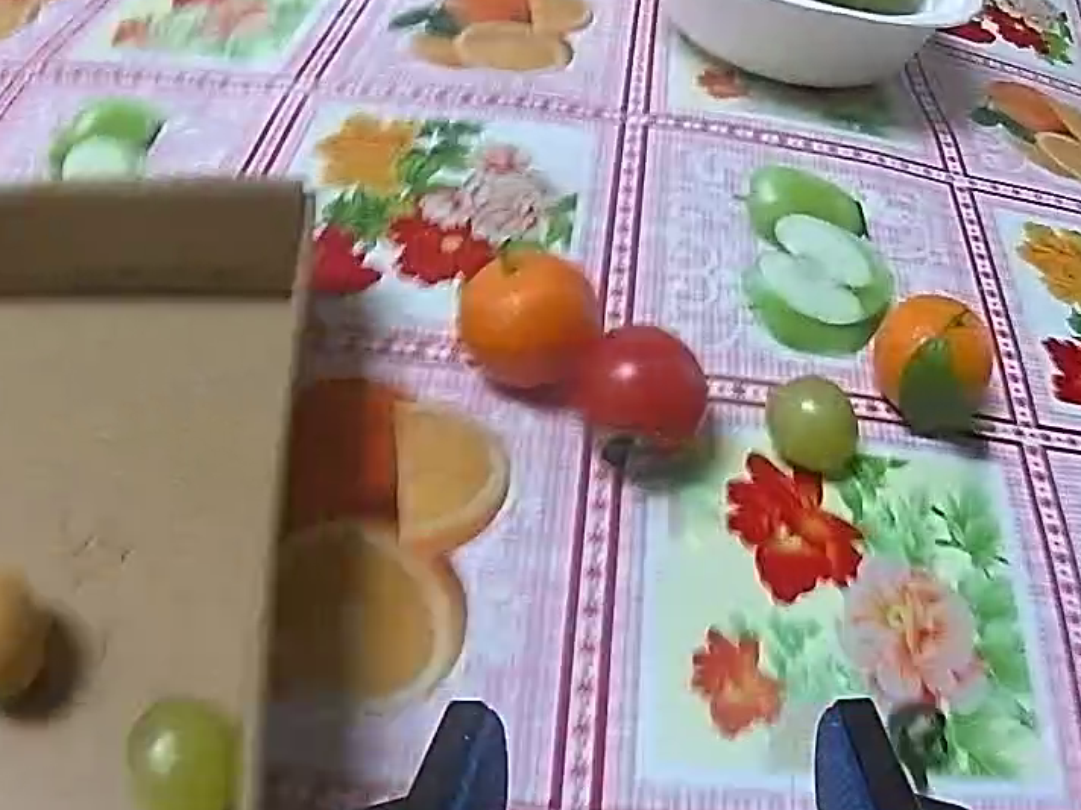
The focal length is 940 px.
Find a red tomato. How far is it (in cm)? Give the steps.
Position in the image: (641, 383)
Edge pixels: (579, 372), (706, 398)
Span in pixels = √((706 − 579)² + (398 − 372)²) = 130 px
Real span ≈ 3.0 cm
Distance from the camera = focal length × real span / span in pixels = 940 × 3.0 / 130 = 21.7 cm
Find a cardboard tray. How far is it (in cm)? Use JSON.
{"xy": [50, 383], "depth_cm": 20.6}
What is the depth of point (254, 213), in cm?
21.7
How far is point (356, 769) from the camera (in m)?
0.17
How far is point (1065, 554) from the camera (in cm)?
23.5
